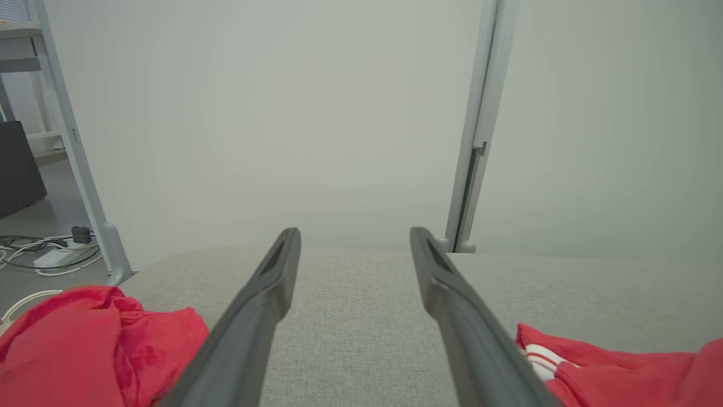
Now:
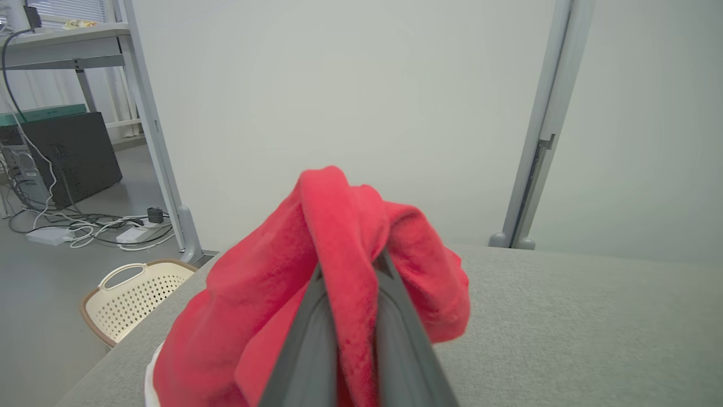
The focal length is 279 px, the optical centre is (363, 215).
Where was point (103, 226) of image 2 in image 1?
[18, 249]
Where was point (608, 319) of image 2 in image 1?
[531, 318]
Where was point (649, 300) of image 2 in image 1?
[571, 296]
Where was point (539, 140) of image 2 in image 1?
[473, 148]
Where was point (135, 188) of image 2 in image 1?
[62, 205]
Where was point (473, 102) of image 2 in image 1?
[409, 111]
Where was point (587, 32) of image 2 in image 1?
[509, 45]
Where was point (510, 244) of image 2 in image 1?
[454, 248]
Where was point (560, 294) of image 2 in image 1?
[487, 296]
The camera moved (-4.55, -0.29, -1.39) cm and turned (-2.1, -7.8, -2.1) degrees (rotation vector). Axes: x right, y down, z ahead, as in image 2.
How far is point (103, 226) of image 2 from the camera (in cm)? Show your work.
Match in image 1: (18, 249)
Lens distortion: too large to triangulate
Depth by eye ≈ 126.7 cm
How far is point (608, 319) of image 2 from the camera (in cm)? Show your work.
Match in image 1: (531, 318)
Lens distortion: too large to triangulate
Depth by eye ≈ 29.1 cm
